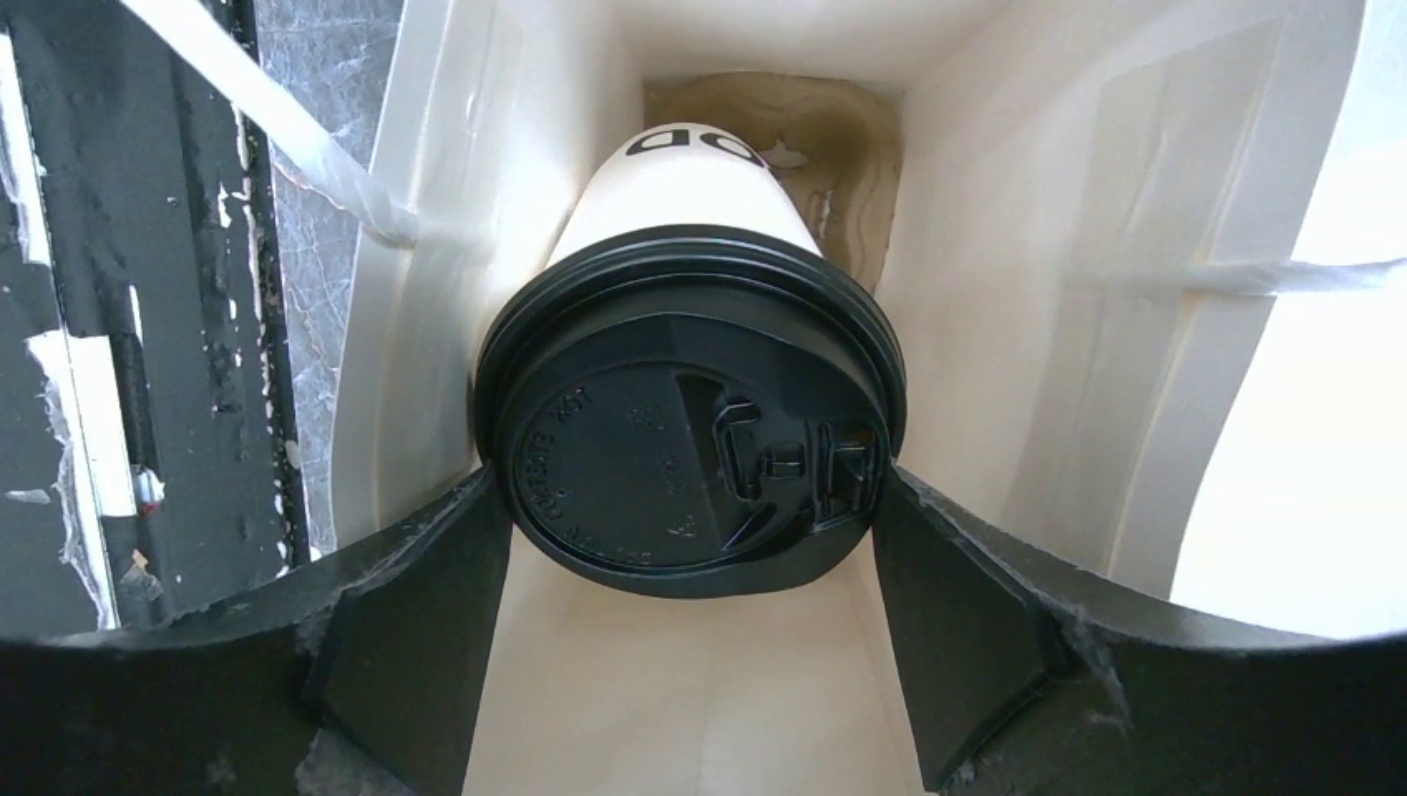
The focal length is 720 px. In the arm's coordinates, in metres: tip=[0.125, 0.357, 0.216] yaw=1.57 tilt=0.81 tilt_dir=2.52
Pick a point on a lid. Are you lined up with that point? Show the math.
Lid: pixel (691, 390)
Spot straight below the gripper: (692, 481)
Error right in the image ≈ -0.009 m
Error up in the image ≈ 0.024 m
Image right, in the arm's axes = (cos(yaw), sin(yaw)) = (cos(1.57), sin(1.57)) = (0.001, 1.000)
Image up, in the arm's axes = (-sin(yaw), cos(yaw)) = (-1.000, 0.001)
Move = error right × image right + error up × image up = -0.009 × (0.001, 1.000) + 0.024 × (-1.000, 0.001) = (-0.024, -0.009) m
New position = tip + move = (0.125, 0.357) + (-0.024, -0.009) = (0.101, 0.348) m
Length of the move = √((-0.024)² + (-0.009)²) = 0.026 m
Lined up (within 0.02 m)? 0.026 ≥ 0.02, so no
